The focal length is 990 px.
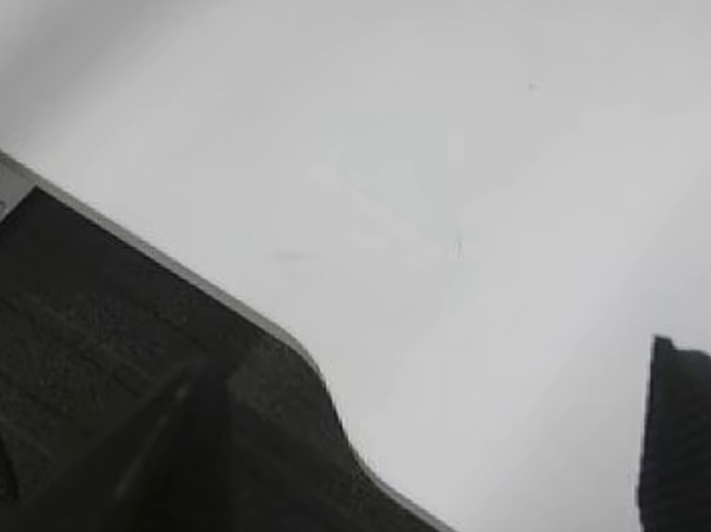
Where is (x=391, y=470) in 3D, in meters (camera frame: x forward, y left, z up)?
(0.333, -0.012, -0.068)

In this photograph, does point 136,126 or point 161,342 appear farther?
point 161,342

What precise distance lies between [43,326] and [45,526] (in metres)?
1.16

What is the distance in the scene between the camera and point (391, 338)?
354 millimetres

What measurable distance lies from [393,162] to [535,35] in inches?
3.40

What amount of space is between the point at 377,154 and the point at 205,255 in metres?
0.08

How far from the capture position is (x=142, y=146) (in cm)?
39.7

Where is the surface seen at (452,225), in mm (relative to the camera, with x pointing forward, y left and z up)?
(372, -37, 15)

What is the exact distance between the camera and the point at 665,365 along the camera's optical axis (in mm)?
110

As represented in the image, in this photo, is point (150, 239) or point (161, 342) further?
point (161, 342)

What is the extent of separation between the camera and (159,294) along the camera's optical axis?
120.2 cm

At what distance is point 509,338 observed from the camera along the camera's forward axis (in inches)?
13.79

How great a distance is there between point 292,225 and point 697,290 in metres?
0.15

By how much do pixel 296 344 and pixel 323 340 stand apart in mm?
10

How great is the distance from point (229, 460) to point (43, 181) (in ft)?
1.00

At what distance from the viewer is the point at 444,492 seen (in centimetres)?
32.8

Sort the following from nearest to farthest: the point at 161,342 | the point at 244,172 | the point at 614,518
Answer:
the point at 614,518 → the point at 244,172 → the point at 161,342

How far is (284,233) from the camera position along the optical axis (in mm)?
376

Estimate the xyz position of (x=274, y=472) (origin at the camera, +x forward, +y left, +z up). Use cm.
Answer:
(109.4, 8.5, -22.1)

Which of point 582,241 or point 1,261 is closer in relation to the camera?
point 582,241

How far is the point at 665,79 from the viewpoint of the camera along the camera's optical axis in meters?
0.40

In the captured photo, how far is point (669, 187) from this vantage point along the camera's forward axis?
37.3 centimetres

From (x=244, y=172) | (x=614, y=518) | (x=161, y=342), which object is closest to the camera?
(x=614, y=518)
